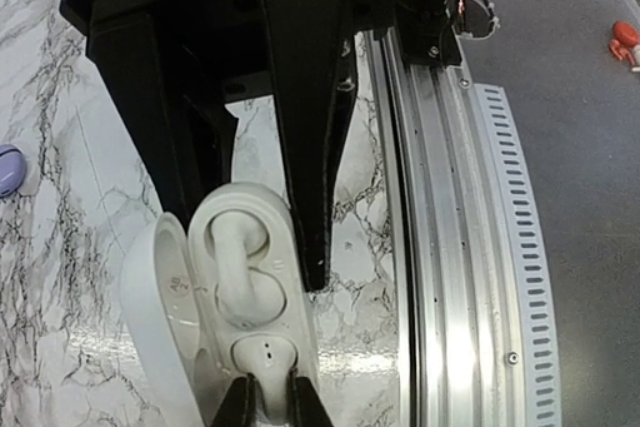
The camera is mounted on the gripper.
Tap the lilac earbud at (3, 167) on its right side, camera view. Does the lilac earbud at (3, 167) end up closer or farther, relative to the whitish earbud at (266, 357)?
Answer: farther
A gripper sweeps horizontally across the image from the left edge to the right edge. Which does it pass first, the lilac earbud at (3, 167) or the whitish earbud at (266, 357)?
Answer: the lilac earbud
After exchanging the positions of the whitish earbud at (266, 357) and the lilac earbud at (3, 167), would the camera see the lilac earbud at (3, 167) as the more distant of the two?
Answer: no
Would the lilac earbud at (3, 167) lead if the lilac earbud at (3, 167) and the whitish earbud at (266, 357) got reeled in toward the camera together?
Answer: no
